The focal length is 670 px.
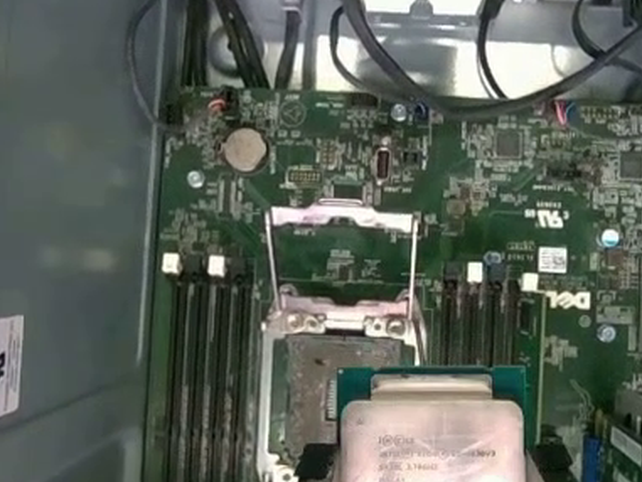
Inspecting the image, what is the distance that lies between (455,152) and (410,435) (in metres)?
0.180

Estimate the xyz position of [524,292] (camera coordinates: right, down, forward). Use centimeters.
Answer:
(8.9, 2.3, 28.6)

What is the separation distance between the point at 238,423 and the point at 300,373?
0.122ft

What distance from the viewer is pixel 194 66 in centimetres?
33.7

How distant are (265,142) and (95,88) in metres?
0.083

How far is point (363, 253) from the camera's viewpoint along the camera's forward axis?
1.022 feet

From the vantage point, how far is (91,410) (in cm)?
27.5

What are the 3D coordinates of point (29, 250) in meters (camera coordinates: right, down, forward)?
(-0.092, 0.003, 0.224)

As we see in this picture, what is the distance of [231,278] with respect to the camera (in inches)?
12.35

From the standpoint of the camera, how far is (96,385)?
0.913 ft

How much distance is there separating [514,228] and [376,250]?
65 mm

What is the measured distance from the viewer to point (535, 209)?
0.302 m

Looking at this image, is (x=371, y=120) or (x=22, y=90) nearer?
(x=22, y=90)

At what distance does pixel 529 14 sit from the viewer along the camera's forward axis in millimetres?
316

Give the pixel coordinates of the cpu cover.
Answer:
(344,213)

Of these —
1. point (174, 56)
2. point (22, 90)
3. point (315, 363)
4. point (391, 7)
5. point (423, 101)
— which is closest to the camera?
point (22, 90)

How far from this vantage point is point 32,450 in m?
0.235

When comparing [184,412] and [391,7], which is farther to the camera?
[184,412]
